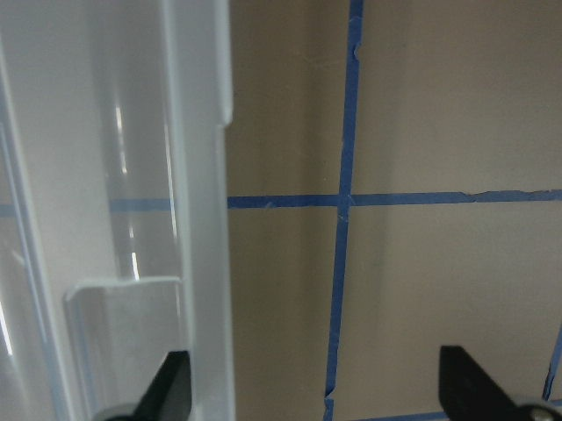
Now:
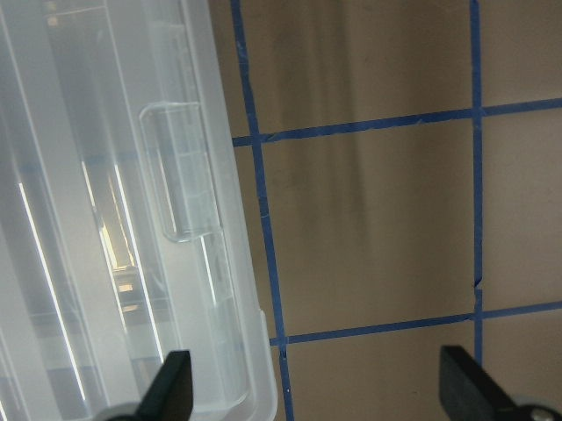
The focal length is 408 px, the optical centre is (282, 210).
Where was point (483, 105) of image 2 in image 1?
[352, 193]
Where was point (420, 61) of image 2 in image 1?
[274, 129]
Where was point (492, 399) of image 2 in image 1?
on the gripper
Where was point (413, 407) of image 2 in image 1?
out of view
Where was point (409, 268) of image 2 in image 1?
[247, 374]
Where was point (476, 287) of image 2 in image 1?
[327, 396]
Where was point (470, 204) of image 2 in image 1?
[326, 307]
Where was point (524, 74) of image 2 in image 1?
[408, 161]
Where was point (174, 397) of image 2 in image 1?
on the gripper
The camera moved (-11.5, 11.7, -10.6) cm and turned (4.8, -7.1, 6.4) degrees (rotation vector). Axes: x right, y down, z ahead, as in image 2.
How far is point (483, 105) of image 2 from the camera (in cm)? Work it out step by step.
Match in image 1: (352, 193)
Lens distortion: small
Without the rotation = (352, 193) rotated by (-4.8, 7.1, -6.4) degrees = (405, 216)
Disparity in y = 216 − 105 = 111 px
Pixels from centre = 216 − 210 = 6 px
Depth = (focal length × move down − pixels from centre × move ahead) / disparity = (408 × 11.7 − 6 × (-10.6)) / 111 = (4773.6 − (-63.6)) / 111 = 4837.2 / 111 = 43.6 cm
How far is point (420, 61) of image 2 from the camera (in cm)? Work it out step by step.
Match in image 1: (274, 129)
Lens distortion: small
Without the rotation = (274, 129) rotated by (-4.8, 7.1, -6.4) degrees = (317, 162)
Disparity in x = 317 − 420 = -103 px
Pixels from centre = 317 − 282 = 35 px
Depth = (focal length × move right − pixels from centre × move ahead) / disparity = (408 × (-11.5) − 35 × (-10.6)) / (-103) = (-4692 − (-371)) / (-103) = -4321 / (-103) = 42.0 cm
